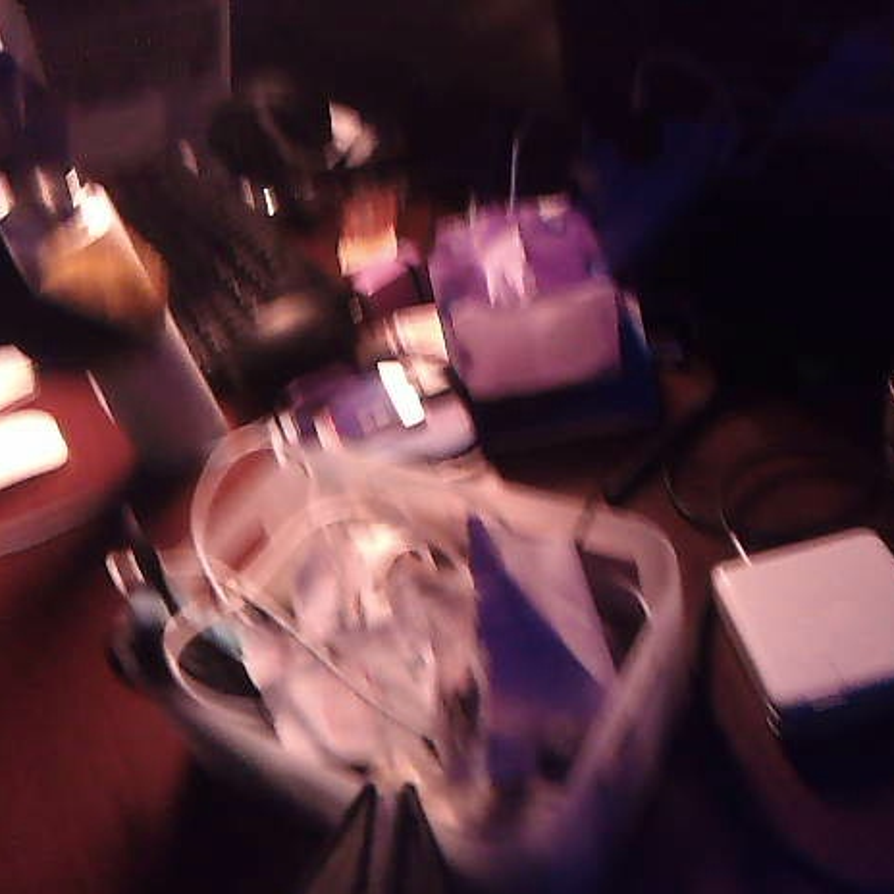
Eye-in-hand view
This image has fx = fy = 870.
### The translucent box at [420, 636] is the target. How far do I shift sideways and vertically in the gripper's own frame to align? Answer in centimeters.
1.6 centimeters to the left, 17.0 centimeters down

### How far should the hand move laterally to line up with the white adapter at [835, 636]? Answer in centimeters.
15.9 centimeters to the right

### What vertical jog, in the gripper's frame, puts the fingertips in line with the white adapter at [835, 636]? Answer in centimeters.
17.7 centimeters down

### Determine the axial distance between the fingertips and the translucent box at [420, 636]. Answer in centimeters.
About 20.8 centimeters

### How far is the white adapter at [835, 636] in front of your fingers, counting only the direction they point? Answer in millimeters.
About 220 millimeters

